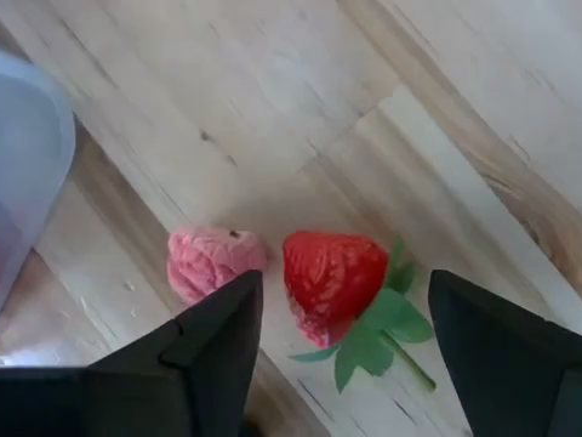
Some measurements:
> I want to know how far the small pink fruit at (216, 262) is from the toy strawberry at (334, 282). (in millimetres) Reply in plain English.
Between the small pink fruit at (216, 262) and the toy strawberry at (334, 282), the distance is 33 millimetres.
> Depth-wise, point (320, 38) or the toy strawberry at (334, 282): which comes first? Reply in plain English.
For point (320, 38) versus the toy strawberry at (334, 282), closer to the camera is the toy strawberry at (334, 282).
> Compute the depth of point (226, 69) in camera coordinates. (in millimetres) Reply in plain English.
The distance from the camera to point (226, 69) is 124 millimetres.
